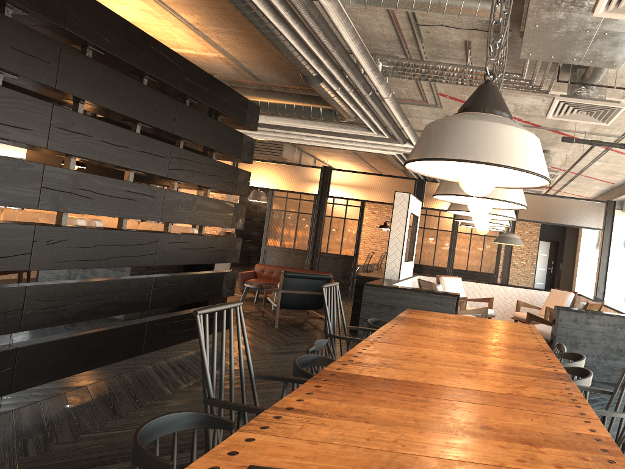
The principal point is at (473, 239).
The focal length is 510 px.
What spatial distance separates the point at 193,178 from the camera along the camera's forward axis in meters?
4.80

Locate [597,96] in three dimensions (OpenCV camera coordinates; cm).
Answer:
(106, -123, 436)

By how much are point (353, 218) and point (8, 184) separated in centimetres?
858

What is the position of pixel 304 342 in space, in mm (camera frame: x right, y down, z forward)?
(-2090, 1274, 6304)

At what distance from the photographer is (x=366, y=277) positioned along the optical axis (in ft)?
24.3

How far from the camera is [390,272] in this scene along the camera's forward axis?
7.40 metres

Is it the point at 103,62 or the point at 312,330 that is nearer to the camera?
the point at 103,62

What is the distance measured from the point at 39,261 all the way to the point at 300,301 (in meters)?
4.06

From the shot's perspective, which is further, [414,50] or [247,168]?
[247,168]

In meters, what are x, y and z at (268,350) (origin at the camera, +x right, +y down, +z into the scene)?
(-2.28, 1.23, 5.64)

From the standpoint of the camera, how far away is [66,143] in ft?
11.0

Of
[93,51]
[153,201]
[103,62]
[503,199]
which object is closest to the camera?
[503,199]

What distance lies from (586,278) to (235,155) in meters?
10.3

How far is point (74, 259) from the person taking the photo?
3.53m

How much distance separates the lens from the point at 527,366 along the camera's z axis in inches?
108

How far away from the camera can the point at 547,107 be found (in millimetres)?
5782

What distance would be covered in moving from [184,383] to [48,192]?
179 centimetres

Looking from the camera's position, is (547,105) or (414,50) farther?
(547,105)

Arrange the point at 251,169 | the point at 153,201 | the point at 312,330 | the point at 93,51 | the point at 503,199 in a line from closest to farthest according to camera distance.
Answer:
the point at 503,199
the point at 93,51
the point at 153,201
the point at 312,330
the point at 251,169

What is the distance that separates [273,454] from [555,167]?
8486mm

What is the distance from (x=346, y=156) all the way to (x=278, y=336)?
5602 mm

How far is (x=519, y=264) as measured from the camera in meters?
15.2

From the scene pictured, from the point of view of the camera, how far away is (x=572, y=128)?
21.4 ft
